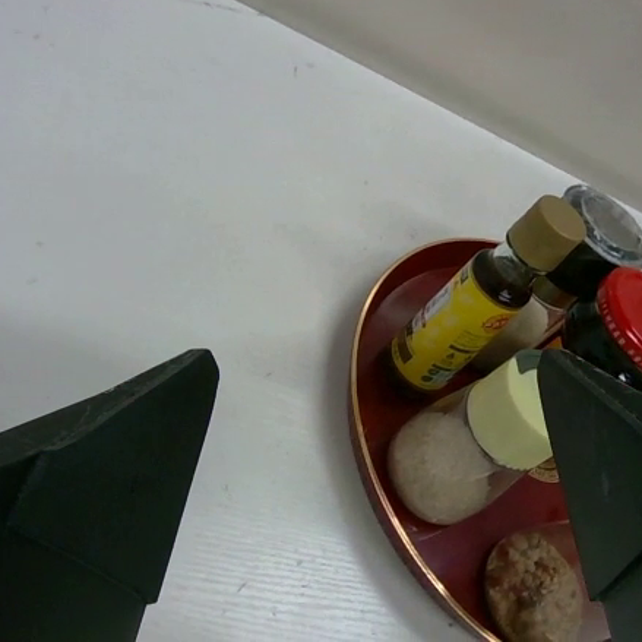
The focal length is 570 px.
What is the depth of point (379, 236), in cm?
43.4
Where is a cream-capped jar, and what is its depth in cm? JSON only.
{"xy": [477, 437], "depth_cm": 26.4}
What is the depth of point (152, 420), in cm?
11.3
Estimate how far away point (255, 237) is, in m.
0.37
